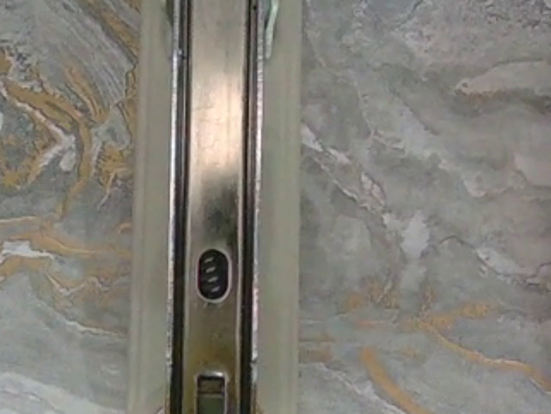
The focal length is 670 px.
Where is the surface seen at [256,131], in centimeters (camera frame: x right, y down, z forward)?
(-0.3, -1.3, 11.5)

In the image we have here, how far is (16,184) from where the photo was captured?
0.468 feet

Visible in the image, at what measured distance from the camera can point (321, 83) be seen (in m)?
0.15

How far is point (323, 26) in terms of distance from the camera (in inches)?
5.75

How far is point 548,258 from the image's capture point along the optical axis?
14.8cm

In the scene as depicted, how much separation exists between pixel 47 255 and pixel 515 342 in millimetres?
104

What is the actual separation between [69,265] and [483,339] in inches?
3.59

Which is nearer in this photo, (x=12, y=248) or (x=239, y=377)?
(x=239, y=377)

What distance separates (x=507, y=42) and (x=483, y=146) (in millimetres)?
23

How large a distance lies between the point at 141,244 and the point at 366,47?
6.4cm

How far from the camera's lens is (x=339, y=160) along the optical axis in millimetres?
146

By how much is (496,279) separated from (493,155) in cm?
2.7

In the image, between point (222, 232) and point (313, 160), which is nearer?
point (222, 232)

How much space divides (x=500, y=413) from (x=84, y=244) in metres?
0.10

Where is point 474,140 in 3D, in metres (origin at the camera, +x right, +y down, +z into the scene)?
(0.042, -0.014, 0.148)

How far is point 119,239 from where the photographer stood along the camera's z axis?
144 mm

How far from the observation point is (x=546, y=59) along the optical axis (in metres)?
0.15

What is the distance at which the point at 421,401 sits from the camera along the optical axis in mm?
147

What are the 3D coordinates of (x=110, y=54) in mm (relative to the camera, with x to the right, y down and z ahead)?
(-36, -33, 144)

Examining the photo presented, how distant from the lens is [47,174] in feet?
0.47
